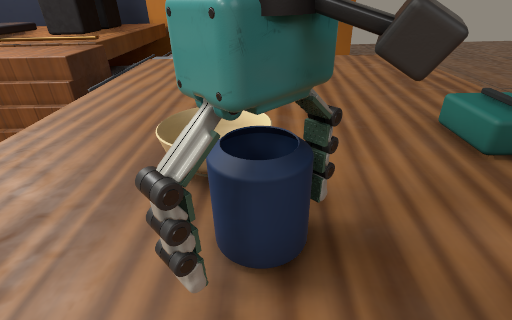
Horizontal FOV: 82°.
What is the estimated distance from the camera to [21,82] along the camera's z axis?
6.295 ft

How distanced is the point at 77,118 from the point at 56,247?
350 millimetres

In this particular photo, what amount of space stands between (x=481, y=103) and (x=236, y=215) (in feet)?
1.298

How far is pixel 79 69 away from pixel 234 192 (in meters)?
2.270

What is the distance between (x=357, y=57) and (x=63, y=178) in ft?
3.005

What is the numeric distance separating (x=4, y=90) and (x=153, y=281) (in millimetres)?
2401

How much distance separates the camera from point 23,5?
384.6 centimetres

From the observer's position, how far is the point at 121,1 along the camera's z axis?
380.0 cm

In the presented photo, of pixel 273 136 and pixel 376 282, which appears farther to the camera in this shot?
pixel 273 136

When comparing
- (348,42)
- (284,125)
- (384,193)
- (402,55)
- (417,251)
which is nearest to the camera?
(402,55)

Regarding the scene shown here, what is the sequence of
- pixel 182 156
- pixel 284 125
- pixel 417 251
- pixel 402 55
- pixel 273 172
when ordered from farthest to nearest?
pixel 284 125 > pixel 417 251 > pixel 273 172 > pixel 182 156 > pixel 402 55

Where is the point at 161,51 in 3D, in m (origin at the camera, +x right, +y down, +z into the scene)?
(-1.318, -1.513, 4.091)

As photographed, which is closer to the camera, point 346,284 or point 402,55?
point 402,55

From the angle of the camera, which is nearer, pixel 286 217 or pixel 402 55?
pixel 402 55

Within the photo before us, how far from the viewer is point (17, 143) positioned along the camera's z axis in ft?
1.454

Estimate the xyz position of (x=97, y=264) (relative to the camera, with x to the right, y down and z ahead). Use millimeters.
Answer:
(-128, 84, 236)

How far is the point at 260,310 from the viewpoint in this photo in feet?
0.651

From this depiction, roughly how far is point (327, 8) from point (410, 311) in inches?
7.62

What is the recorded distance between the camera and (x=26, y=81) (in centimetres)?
193.8

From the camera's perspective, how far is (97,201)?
1.018ft

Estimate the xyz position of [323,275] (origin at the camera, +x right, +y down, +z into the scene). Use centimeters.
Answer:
(5.1, 8.7, 22.2)

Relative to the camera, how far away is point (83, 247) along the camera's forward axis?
0.253 metres

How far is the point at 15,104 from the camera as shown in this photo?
198.4 cm
